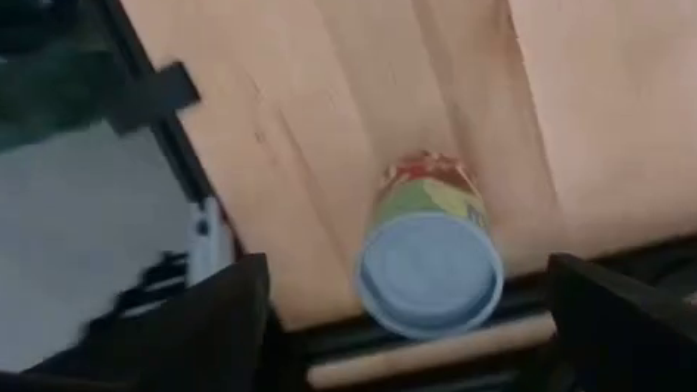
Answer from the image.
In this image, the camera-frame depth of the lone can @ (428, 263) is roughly 9.0 in.
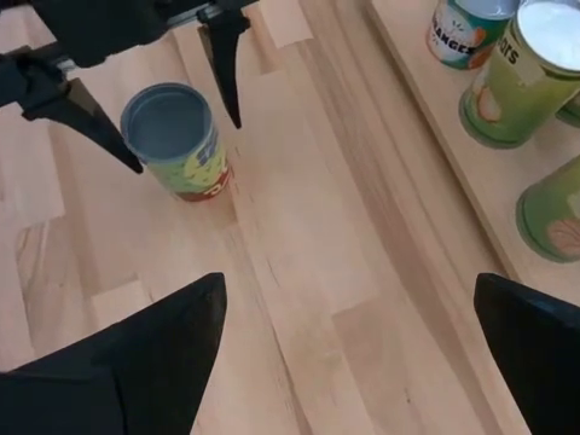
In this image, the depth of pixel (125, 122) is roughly 11.4 in.
